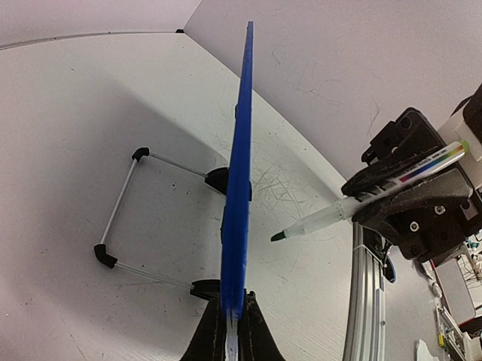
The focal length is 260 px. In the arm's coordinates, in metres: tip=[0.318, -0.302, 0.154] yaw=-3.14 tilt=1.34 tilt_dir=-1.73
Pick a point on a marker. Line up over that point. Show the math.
Marker: at (343, 208)
Where the gripper would land: (137, 345)
Error right in the picture ≈ 0.035 m
Error up in the picture ≈ 0.039 m
Picture right, in the arm's axes = (cos(yaw), sin(yaw)) = (cos(-3.14), sin(-3.14)) = (-1.000, -0.002)
Picture up, in the arm's axes = (-sin(yaw), cos(yaw)) = (0.002, -1.000)
Move = error right × picture right + error up × picture up = 0.035 × (-1.000, -0.002) + 0.039 × (0.002, -1.000) = (-0.035, -0.039) m
New position = tip + move = (0.318, -0.302) + (-0.035, -0.039) = (0.283, -0.341) m
Distance to move = √((-0.035)² + (-0.039)²) = 0.052 m
Already lined up (within 0.02 m)? 0.052 ≥ 0.02, so no
